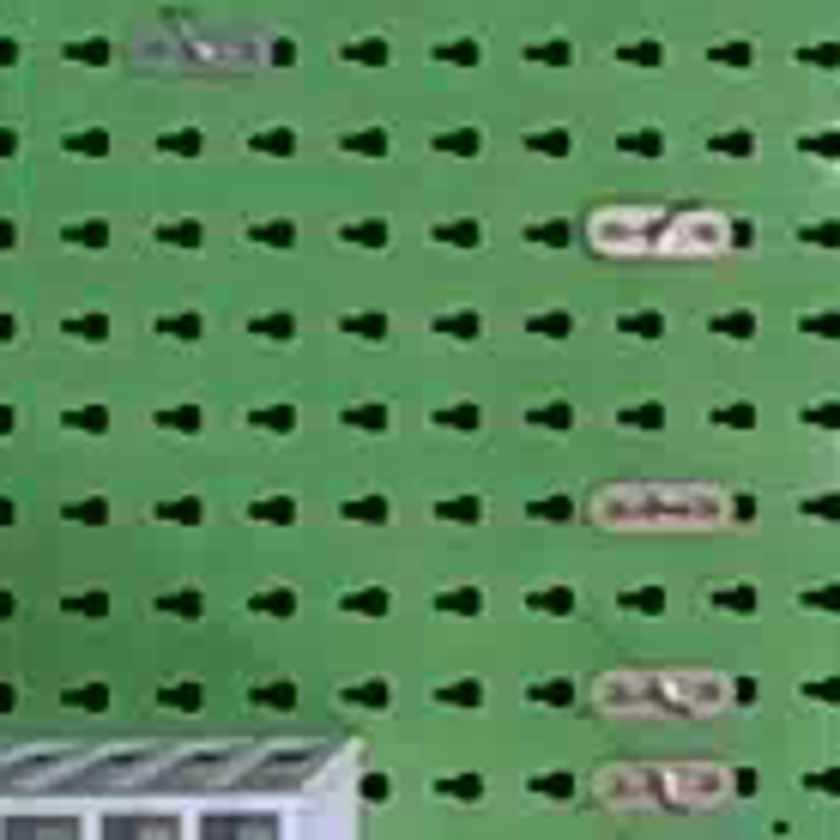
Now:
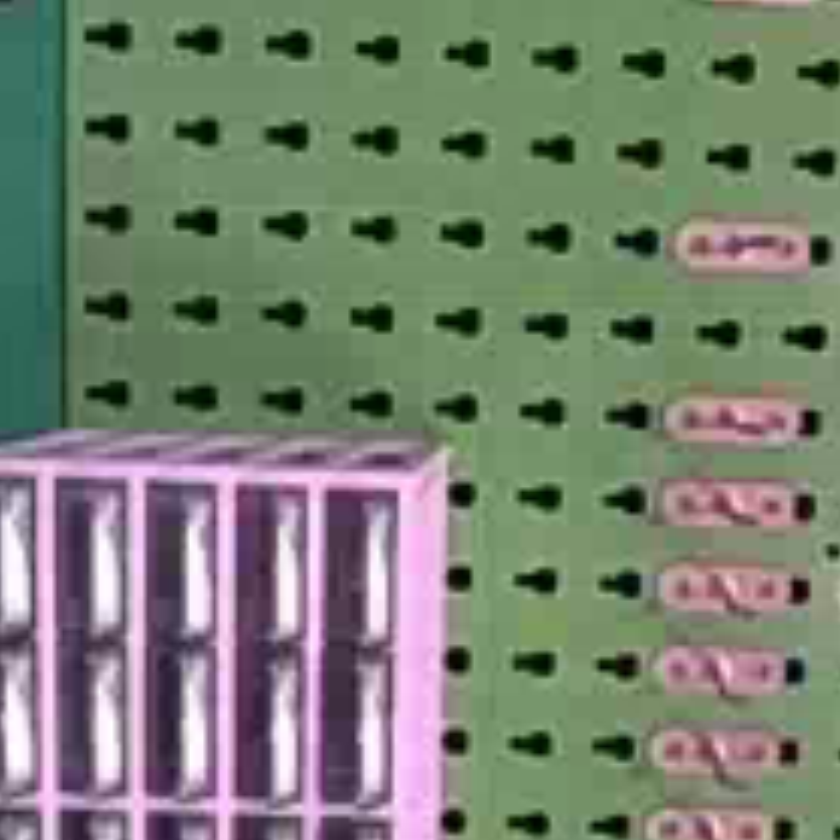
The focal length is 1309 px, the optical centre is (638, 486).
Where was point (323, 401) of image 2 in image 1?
[223, 694]
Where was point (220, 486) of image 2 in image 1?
[84, 818]
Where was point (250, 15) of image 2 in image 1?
[138, 297]
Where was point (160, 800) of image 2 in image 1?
out of view
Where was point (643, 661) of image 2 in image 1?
out of view
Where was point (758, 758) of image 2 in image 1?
out of view
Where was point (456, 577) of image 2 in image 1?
out of view
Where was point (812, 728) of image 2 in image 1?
out of view
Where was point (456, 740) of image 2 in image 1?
out of view
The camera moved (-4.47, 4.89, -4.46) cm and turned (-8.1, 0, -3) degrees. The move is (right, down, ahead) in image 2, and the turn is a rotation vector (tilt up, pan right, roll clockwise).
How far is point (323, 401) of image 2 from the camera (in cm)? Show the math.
Same point in image 1: (223, 694)
Lens distortion: small
With the camera's turn undone = (223, 694) rotated by (8.1, 0, 3) degrees = (222, 486)
Parallax in x = 222 - 323 = -101 px
Pixels from centre = 222 - 638 = -416 px
Depth = (focal length × move right - pixels from centre × move ahead) / parallax = (1309 × (-4.47) - (-416) × (-4.46)) / (-101) = (-5851.23 - 1855.36) / (-101) = -7706.59 / (-101) = 76.3 cm
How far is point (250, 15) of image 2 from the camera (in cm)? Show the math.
Same point in image 1: (138, 297)
Lens distortion: small
With the camera's turn undone = (138, 297) rotated by (8.1, 0, 3) degrees = (138, 76)
Parallax in x = 138 - 250 = -112 px
Pixels from centre = 138 - 638 = -500 px
Depth = (focal length × move right - pixels from centre × move ahead) / parallax = (1309 × (-4.47) - (-500) × (-4.46)) / (-112) = (-5851.23 - 2230) / (-112) = -8081.23 / (-112) = 72.2 cm
